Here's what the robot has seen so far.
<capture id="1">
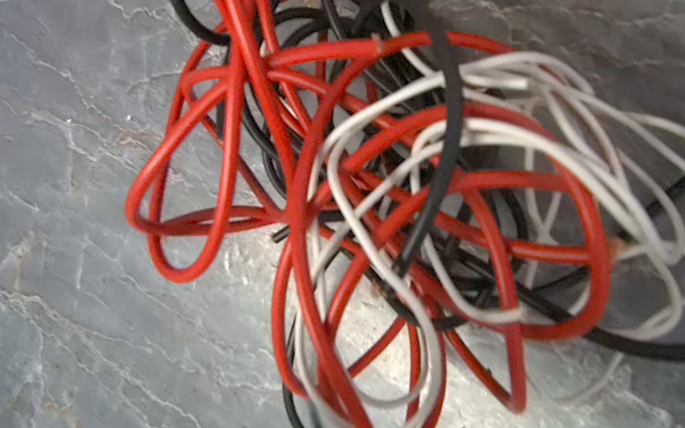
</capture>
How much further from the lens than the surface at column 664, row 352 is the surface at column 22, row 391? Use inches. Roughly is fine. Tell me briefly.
Just about 5 in.
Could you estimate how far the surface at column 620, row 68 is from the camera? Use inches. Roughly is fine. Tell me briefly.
The surface at column 620, row 68 sits about 5 in away.
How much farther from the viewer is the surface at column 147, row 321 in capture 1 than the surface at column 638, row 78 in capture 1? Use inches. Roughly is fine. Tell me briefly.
Roughly 3 in.
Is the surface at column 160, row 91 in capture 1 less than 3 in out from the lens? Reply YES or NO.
NO.
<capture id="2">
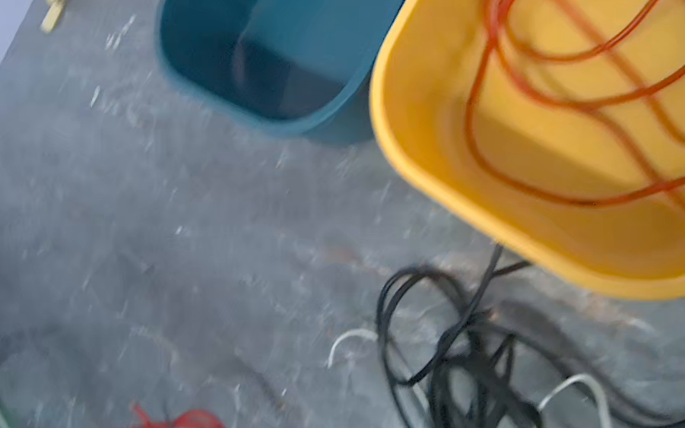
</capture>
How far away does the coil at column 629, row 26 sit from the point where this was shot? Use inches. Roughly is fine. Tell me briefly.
9 in.
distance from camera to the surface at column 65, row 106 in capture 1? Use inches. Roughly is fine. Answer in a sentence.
The surface at column 65, row 106 in capture 1 sits about 9 in away.
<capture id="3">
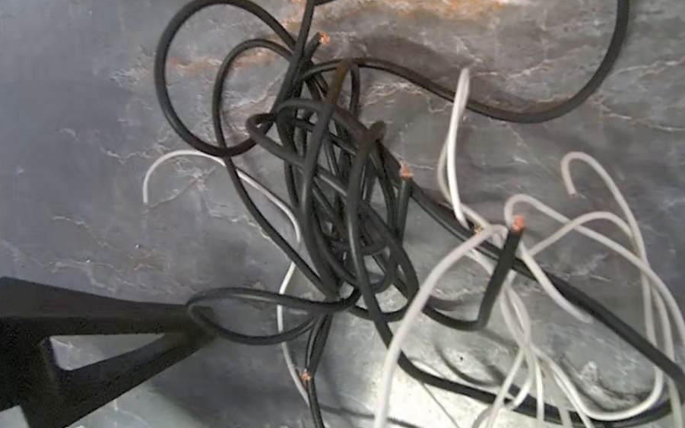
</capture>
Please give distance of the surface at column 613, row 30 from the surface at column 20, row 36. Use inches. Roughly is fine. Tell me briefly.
Around 11 in, point to point.
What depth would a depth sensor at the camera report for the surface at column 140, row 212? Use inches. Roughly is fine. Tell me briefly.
10 in, roughly.
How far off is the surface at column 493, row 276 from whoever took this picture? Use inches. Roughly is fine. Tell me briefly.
Roughly 6 in.
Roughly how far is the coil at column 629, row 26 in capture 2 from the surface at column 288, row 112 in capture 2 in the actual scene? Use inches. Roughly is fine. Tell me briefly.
I'd say 8 in.
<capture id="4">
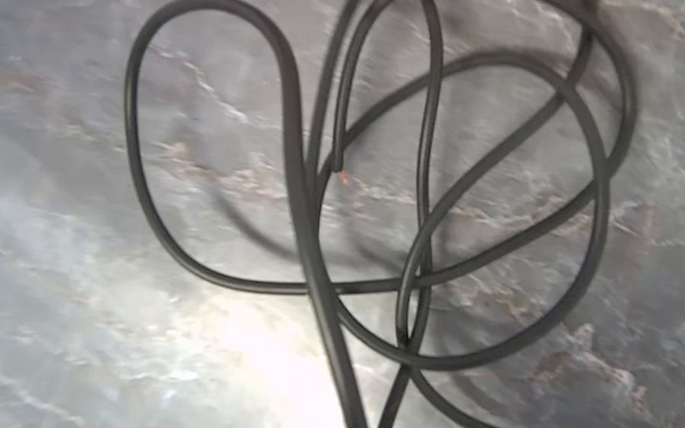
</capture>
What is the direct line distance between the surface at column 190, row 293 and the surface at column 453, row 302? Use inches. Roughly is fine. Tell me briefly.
It's about 3 in.
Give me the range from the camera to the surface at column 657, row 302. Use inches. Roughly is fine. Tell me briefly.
It's 5 in away.
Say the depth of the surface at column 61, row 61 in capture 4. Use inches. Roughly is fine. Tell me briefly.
7 in.
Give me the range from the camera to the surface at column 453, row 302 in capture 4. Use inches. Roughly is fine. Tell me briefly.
Around 6 in.
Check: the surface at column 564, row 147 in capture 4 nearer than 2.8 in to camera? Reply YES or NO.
NO.
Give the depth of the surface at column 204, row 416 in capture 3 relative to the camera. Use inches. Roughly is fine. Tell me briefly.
Close to 9 in.
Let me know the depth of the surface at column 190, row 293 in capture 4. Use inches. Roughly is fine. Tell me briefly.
It's roughly 6 in from the lens.
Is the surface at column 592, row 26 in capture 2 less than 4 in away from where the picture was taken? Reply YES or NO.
NO.
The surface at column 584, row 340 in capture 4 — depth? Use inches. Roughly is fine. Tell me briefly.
It's roughly 5 in from the lens.
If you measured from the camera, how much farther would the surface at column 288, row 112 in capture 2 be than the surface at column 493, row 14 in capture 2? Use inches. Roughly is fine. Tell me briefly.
It's 3 in farther away.
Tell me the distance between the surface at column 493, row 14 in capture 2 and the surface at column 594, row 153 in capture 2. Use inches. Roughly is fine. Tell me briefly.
About 3 in, straight-line.
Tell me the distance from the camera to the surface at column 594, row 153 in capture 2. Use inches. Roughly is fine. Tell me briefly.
Approximately 9 in.
